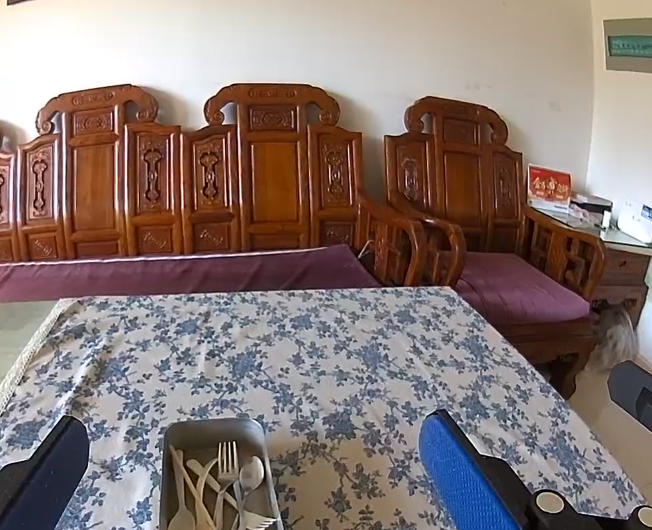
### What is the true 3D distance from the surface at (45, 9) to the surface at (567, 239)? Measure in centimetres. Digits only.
233.1

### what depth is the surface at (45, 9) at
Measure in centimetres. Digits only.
118.0

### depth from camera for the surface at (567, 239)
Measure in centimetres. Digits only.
149.1

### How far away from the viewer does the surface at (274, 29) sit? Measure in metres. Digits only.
1.454

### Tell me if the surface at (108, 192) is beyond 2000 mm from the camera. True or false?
false

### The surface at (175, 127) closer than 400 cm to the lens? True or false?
true

